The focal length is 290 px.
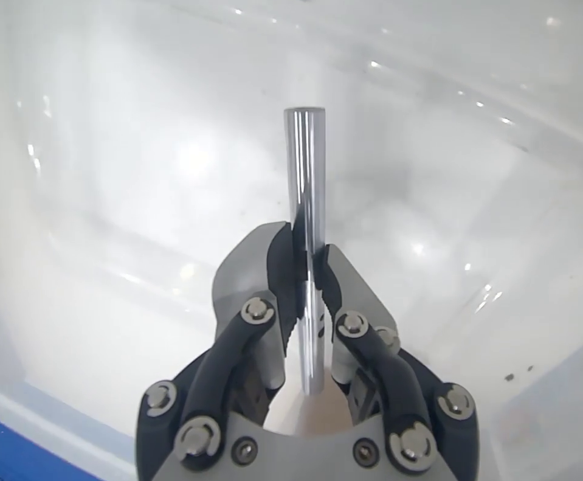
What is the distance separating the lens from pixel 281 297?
11.1 centimetres

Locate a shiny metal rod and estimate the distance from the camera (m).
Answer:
(304, 171), 0.114 m

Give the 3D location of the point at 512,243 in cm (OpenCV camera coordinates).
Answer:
(9.9, 0.1, 13.1)

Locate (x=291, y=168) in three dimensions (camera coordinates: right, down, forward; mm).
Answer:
(0, -29, 117)

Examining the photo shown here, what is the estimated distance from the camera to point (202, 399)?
0.067 m

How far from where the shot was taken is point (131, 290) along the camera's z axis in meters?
0.196

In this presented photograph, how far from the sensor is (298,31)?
10.4 centimetres

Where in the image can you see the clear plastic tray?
(90, 140)

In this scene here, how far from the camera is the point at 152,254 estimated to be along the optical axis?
0.174 metres

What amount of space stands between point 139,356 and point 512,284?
27.0 centimetres

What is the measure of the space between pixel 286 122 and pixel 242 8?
0.042 metres

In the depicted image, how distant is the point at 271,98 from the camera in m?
0.118

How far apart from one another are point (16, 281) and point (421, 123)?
31.4 centimetres

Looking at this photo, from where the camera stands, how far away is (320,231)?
12.5 cm

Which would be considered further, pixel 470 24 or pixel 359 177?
pixel 359 177

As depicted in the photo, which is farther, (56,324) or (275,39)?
(56,324)

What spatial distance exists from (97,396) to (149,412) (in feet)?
1.062

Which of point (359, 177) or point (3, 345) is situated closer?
point (359, 177)

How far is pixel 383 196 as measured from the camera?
0.424 ft
